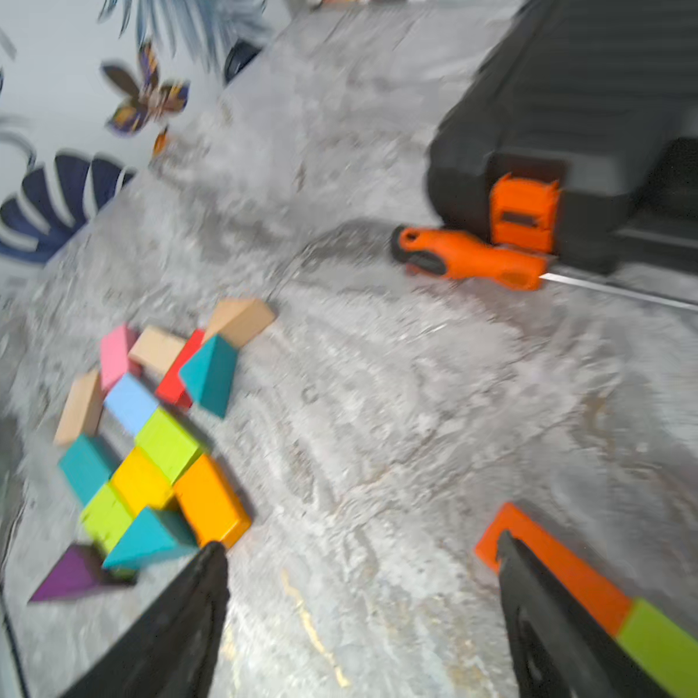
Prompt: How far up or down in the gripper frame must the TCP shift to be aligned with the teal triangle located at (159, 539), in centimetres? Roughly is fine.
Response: The TCP, moving up or down in the end effector's frame to center on the teal triangle located at (159, 539), needs to go 12 centimetres down.

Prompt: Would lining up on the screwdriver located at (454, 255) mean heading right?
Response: Yep

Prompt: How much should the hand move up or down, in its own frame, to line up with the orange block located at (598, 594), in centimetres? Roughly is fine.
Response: For the arm to point straight at the orange block located at (598, 594), its up/down shift in the gripper's frame is 8 centimetres down.

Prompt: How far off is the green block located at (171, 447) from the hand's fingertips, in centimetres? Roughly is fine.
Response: Estimated at 24 centimetres.

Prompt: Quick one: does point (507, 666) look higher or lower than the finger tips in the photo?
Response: In the photo, point (507, 666) appears lower than the finger tips.

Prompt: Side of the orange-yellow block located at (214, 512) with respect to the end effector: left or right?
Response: That's left.

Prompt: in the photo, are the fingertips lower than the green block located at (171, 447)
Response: Yep.

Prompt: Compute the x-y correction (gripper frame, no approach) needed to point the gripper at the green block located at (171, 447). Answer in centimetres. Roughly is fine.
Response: To center the green block located at (171, 447) on the tool axis, the gripper moves 14 centimetres to the left and 10 centimetres down.

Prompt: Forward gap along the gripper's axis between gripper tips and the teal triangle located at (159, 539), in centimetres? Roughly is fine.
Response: That'd be 10 centimetres.

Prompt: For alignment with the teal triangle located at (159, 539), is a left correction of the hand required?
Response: Yep

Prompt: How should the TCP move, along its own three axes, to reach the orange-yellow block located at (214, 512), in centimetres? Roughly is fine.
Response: You'd move 10 centimetres to the left, 11 centimetres down and 11 centimetres forward.

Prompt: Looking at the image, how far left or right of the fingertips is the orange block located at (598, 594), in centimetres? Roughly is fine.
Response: It comes to 10 centimetres to the right.

